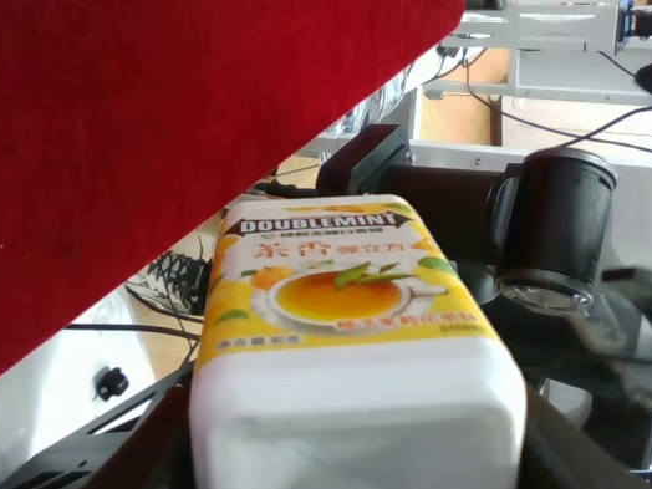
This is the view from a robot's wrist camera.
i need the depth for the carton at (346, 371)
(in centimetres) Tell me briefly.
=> Maybe 8.5 centimetres.
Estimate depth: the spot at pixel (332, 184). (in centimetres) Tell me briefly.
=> Looks like 49.3 centimetres.
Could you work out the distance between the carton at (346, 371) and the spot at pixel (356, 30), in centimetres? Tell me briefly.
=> About 54.6 centimetres, straight-line.
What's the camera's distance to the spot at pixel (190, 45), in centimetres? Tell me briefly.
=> Its depth is about 43.1 centimetres.
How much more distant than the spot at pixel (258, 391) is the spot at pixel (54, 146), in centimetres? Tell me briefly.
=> Around 27.6 centimetres deeper.
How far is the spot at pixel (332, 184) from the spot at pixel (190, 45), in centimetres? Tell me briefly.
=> Roughly 12.5 centimetres in a straight line.
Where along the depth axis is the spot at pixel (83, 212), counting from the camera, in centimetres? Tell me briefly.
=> Estimated at 38.0 centimetres.
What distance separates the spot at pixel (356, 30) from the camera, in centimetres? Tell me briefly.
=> 59.9 centimetres or so.
